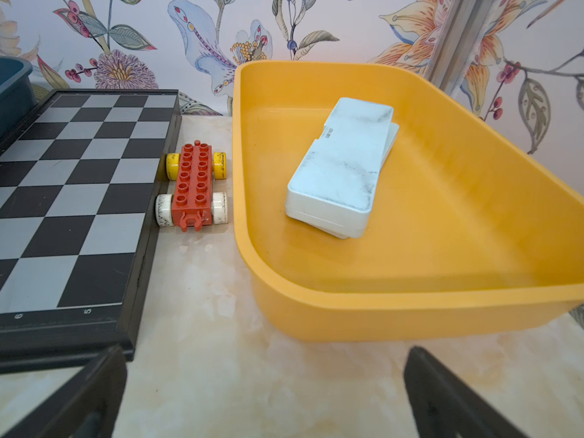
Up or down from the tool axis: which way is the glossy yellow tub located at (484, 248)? down
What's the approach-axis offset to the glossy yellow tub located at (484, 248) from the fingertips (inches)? 6.0
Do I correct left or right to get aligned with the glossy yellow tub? right
